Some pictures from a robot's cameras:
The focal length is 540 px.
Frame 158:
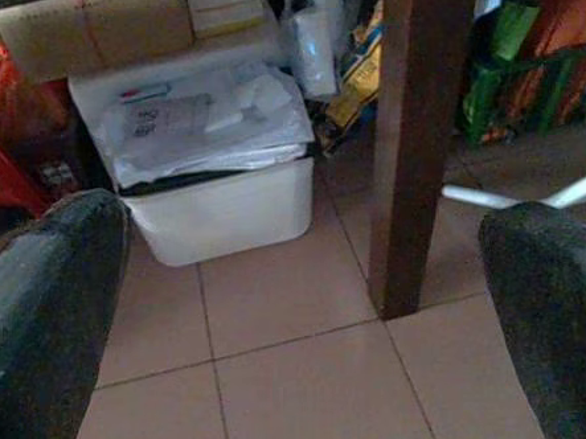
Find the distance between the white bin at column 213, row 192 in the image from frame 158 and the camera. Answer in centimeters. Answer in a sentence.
Looking through the camera, the white bin at column 213, row 192 in the image from frame 158 is about 84.0 cm away.
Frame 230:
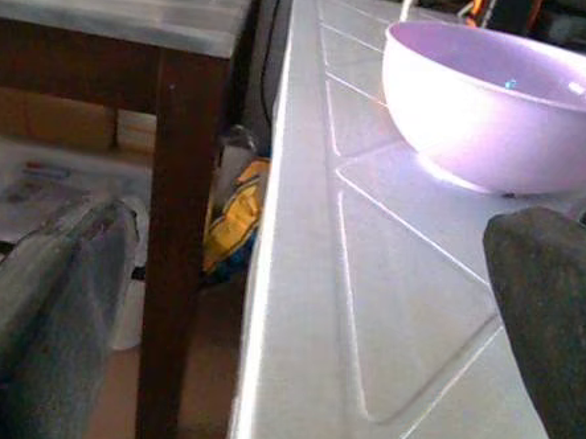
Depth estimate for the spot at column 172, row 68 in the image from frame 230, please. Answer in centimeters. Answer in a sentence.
The camera sees the spot at column 172, row 68 in the image from frame 230 at a depth of 46.1 cm.
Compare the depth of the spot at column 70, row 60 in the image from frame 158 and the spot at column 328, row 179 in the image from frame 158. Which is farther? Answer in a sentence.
Between the spot at column 70, row 60 in the image from frame 158 and the spot at column 328, row 179 in the image from frame 158, the greater distance from the camera belongs to the spot at column 328, row 179 in the image from frame 158.
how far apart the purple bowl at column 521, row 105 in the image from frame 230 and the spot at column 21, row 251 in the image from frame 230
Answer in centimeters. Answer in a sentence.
Measured in 3D, the distance from the purple bowl at column 521, row 105 in the image from frame 230 to the spot at column 21, row 251 in the image from frame 230 is 21.0 cm.
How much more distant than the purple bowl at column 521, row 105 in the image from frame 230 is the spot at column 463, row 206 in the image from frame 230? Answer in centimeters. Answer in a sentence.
From the viewpoint, the spot at column 463, row 206 in the image from frame 230 is farther than the purple bowl at column 521, row 105 in the image from frame 230 by approximately 4.0 cm.
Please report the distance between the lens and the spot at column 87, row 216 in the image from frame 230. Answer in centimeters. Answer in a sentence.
The camera's distance to the spot at column 87, row 216 in the image from frame 230 comes out to 8.5 cm.
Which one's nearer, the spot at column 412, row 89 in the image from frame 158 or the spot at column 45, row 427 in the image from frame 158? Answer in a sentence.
The nearer to the camera, of the spot at column 412, row 89 in the image from frame 158 and the spot at column 45, row 427 in the image from frame 158, is the spot at column 45, row 427 in the image from frame 158.
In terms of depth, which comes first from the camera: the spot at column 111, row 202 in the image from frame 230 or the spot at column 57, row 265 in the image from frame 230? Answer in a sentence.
Between the spot at column 111, row 202 in the image from frame 230 and the spot at column 57, row 265 in the image from frame 230, the lens is nearest to the spot at column 57, row 265 in the image from frame 230.
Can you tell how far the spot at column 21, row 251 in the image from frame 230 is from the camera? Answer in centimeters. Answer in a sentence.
As far as I can tell, the spot at column 21, row 251 in the image from frame 230 is 7.3 cm from the camera.
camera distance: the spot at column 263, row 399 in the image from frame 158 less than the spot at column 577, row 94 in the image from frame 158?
yes
